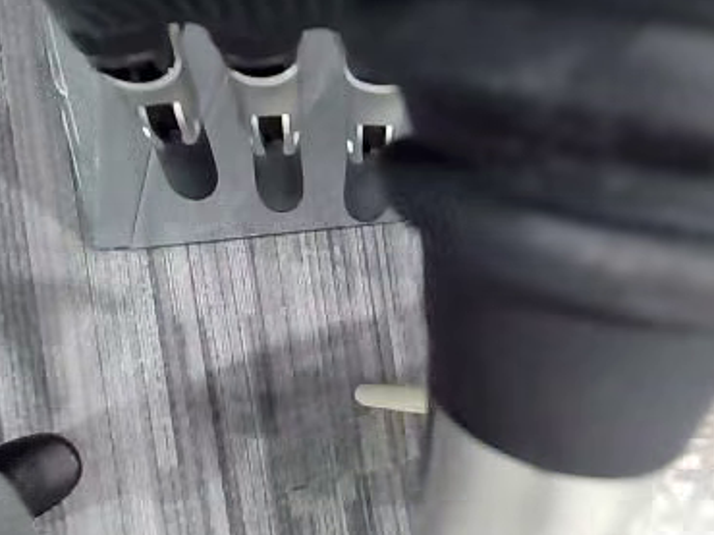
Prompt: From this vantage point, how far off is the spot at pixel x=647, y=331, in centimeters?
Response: 5.2 centimeters

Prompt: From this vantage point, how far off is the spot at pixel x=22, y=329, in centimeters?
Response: 52.0 centimeters

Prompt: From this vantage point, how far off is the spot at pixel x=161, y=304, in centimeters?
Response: 56.8 centimeters

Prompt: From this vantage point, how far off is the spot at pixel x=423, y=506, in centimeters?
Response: 7.9 centimeters

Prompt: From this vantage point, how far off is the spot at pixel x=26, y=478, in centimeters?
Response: 45.6 centimeters

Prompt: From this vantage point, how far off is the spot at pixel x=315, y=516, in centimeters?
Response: 58.4 centimeters

